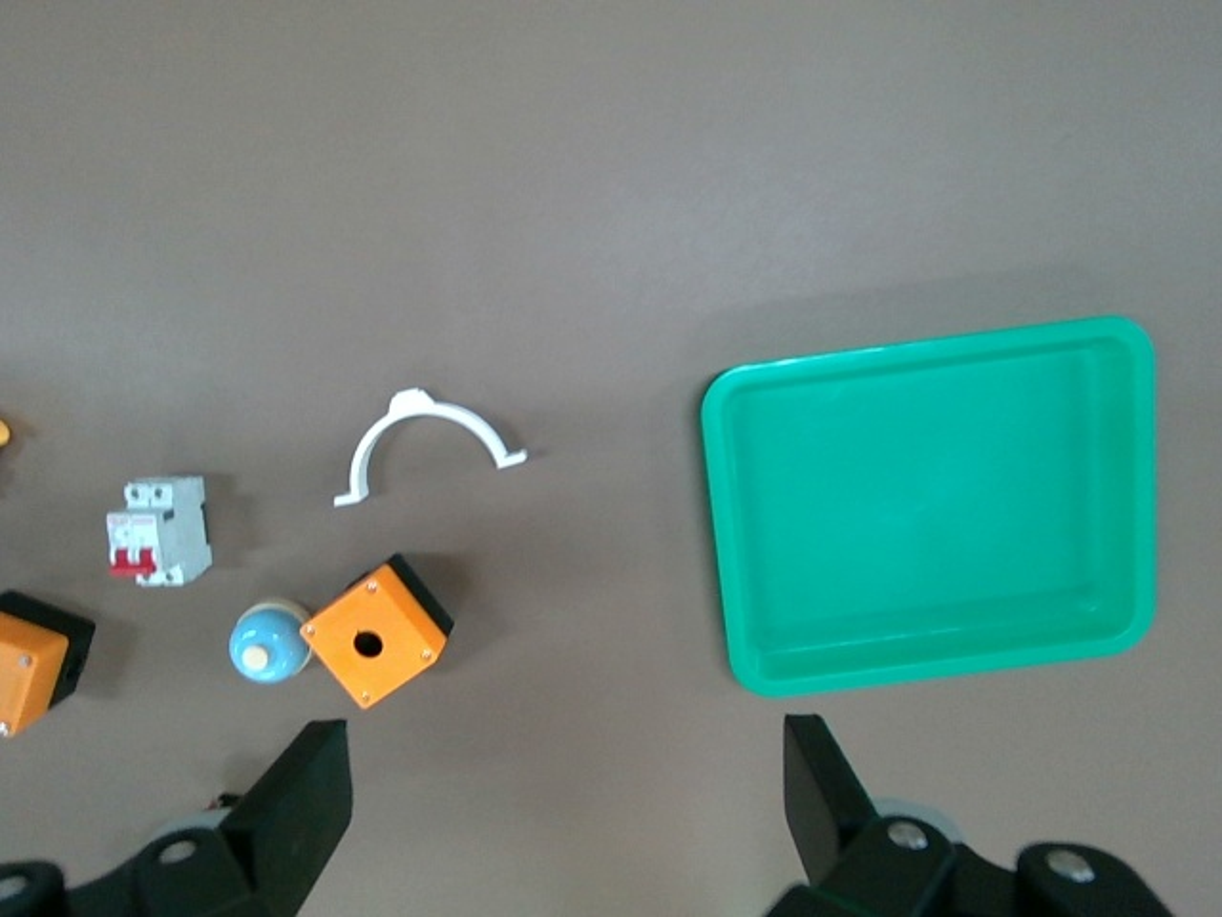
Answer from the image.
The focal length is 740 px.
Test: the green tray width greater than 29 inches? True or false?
False
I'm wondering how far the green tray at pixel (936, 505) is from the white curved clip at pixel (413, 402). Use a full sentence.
The green tray at pixel (936, 505) lies at a distance from the white curved clip at pixel (413, 402) of about 16.3 inches.
